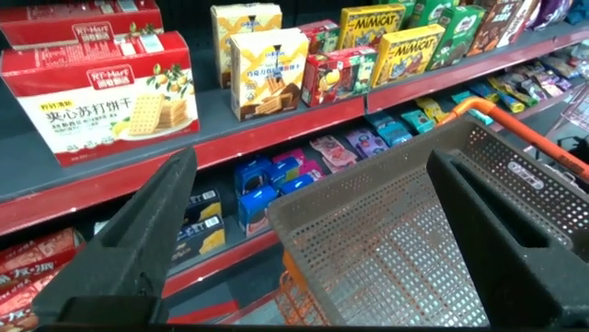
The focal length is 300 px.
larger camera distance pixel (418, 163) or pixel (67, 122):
pixel (418, 163)
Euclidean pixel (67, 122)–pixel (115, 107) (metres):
0.059
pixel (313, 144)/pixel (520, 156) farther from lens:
pixel (313, 144)
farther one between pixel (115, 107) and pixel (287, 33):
pixel (287, 33)
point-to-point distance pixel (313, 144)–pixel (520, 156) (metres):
0.637
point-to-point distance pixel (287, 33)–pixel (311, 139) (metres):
0.679
